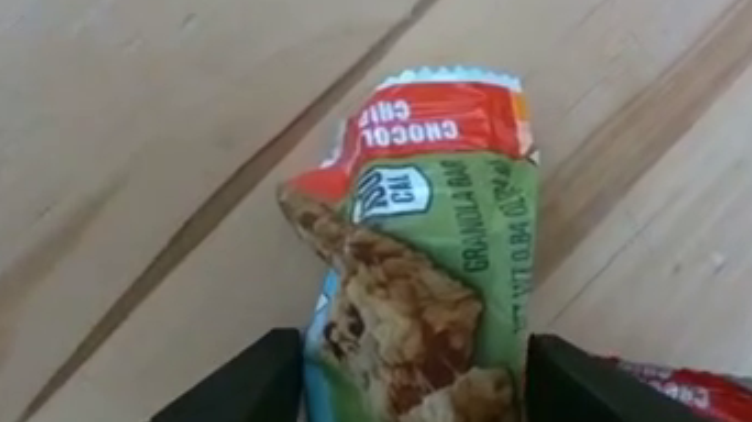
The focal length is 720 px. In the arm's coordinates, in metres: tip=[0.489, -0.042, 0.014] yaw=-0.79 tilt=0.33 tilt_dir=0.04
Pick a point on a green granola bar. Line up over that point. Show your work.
Green granola bar: at (423, 354)
Spot straight below the gripper: (412, 364)
Error right in the picture ≈ -0.005 m
Error up in the picture ≈ 0.006 m
Picture right, in the arm's axes = (cos(yaw), sin(yaw)) = (cos(-0.79), sin(-0.79)) = (0.704, -0.710)
Picture up, in the arm's axes = (-sin(yaw), cos(yaw)) = (0.710, 0.704)
Move = error right × picture right + error up × picture up = -0.005 × (0.704, -0.710) + 0.006 × (0.710, 0.704) = (0.001, 0.008) m
Target = tip + move = (0.489, -0.042) + (0.001, 0.008) = (0.490, -0.034) m
Length of the move = √(0.001² + 0.008²) = 0.008 m
Lined up before moving (within 0.02 m)? 0.008 < 0.02, so yes
